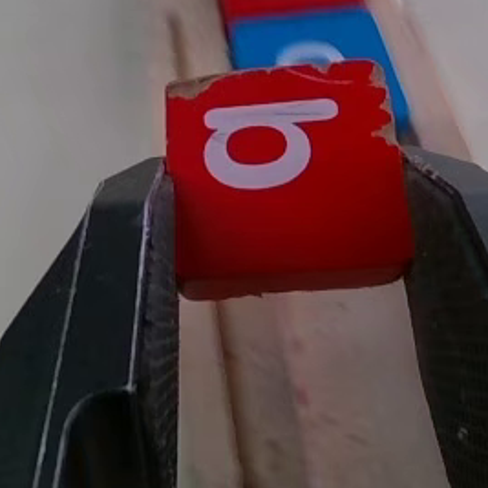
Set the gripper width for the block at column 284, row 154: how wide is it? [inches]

1.1 in.

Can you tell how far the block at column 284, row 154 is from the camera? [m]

0.094 m.

